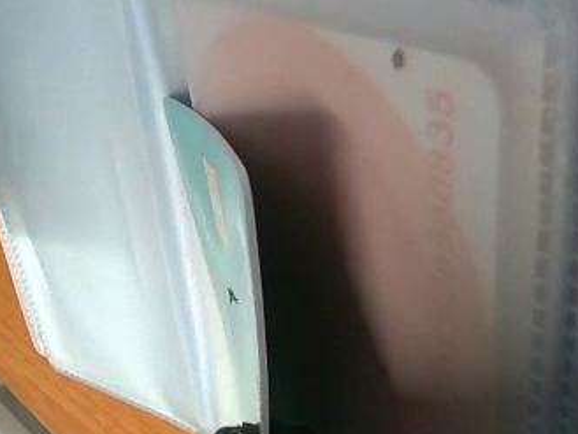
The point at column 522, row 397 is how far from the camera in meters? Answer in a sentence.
Relative to the camera, the point at column 522, row 397 sits at a depth of 0.071 m.

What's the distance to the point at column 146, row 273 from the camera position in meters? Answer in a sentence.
The distance between the lens and the point at column 146, row 273 is 0.124 m.

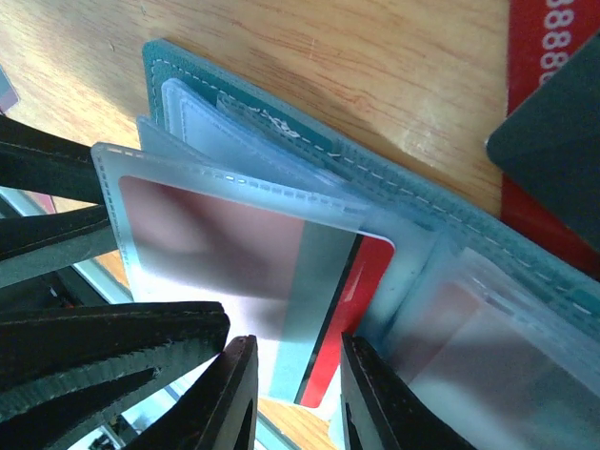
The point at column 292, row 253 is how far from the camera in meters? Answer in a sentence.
Relative to the camera, the point at column 292, row 253 sits at a depth of 0.076 m.

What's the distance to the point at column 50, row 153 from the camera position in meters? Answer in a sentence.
The distance between the lens and the point at column 50, row 153 is 0.077 m.

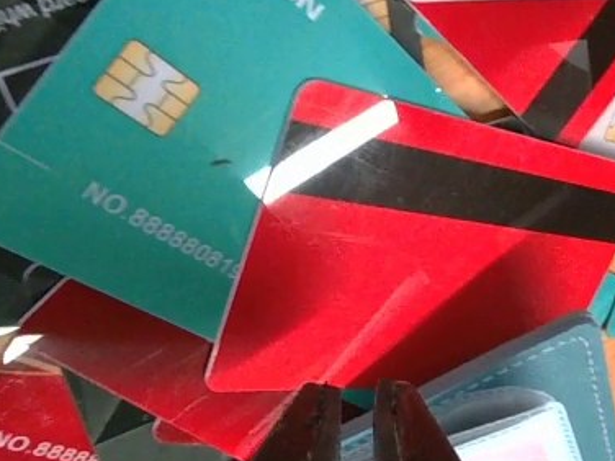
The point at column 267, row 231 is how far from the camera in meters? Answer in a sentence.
Relative to the camera, the point at column 267, row 231 sits at a depth of 0.098 m.

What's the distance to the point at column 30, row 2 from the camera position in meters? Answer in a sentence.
The distance between the lens and the point at column 30, row 2 is 0.075 m.

